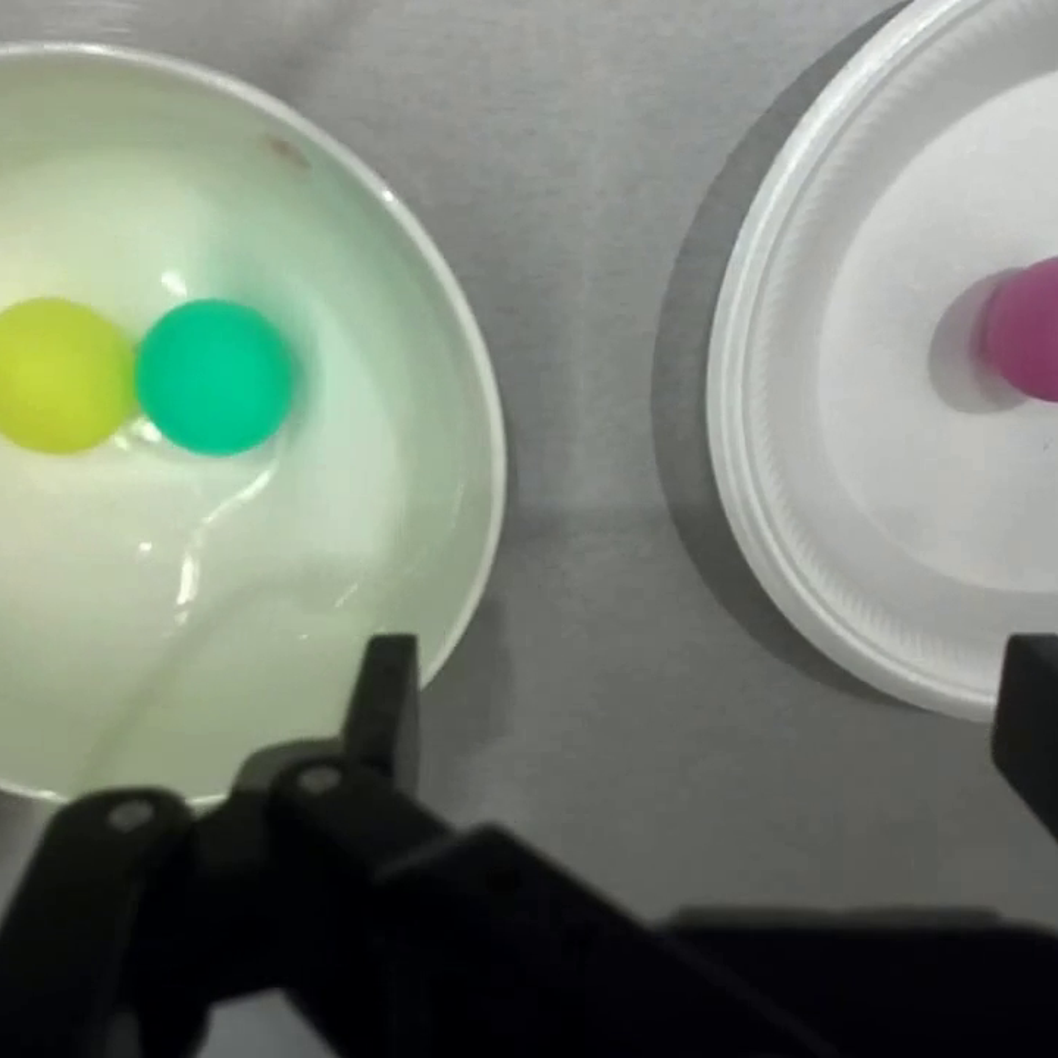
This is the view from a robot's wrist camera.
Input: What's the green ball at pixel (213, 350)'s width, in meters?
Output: I'd estimate 0.038 meters.
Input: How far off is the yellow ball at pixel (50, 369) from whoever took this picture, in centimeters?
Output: It's about 26.8 centimeters away.
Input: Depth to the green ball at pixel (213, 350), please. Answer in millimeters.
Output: About 263 millimeters from the camera.
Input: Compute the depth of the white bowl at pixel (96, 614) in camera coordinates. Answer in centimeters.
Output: The white bowl at pixel (96, 614) sits about 30.1 centimeters away.
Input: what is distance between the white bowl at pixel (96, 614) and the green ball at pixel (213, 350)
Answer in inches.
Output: Looks like 3.5 inches.
